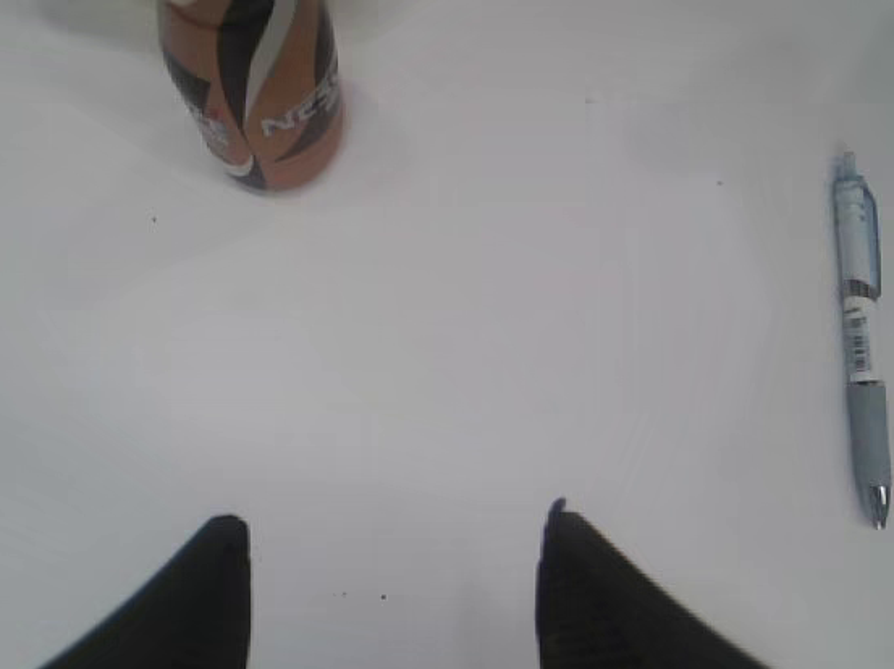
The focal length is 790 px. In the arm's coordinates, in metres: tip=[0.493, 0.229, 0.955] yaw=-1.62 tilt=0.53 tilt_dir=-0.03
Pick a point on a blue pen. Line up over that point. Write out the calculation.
Blue pen: at (864, 364)
Spot straight below the gripper: (390, 523)
Gap right in the image ≈ 0.184 m
Gap up in the image ≈ 0.063 m
Image right, in the arm's axes = (cos(yaw), sin(yaw)) = (cos(-1.62), sin(-1.62)) = (-0.049, -0.999)
Image up, in the arm's axes = (-sin(yaw), cos(yaw)) = (0.999, -0.049)
Move = gap right · image right + gap up · image up = 0.184 · (-0.049, -0.999) + 0.063 · (0.999, -0.049) = (0.054, -0.187) m
New position = tip + move = (0.493, 0.229) + (0.054, -0.187) = (0.547, 0.042) m
Distance to move = √(0.054² + (-0.187)²) = 0.195 m
Lined up before moving (within 0.02 m)? 0.195 ≥ 0.02, so no
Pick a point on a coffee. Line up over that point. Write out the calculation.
Coffee: at (257, 97)
Spot straight below the gripper: (390, 523)
Gap right in the image ≈ -0.043 m
Gap up in the image ≈ 0.137 m
Image right, in the arm's axes = (cos(yaw), sin(yaw)) = (cos(-1.62), sin(-1.62)) = (-0.049, -0.999)
Image up, in the arm's axes = (-sin(yaw), cos(yaw)) = (0.999, -0.049)
Move = gap right · image right + gap up · image up = -0.043 · (-0.049, -0.999) + 0.137 · (0.999, -0.049) = (0.139, 0.036) m
New position = tip + move = (0.493, 0.229) + (0.139, 0.036) = (0.632, 0.265) m
Distance to move = √(0.139² + 0.036²) = 0.144 m
Lined up before moving (within 0.02 m)? 0.144 ≥ 0.02, so no
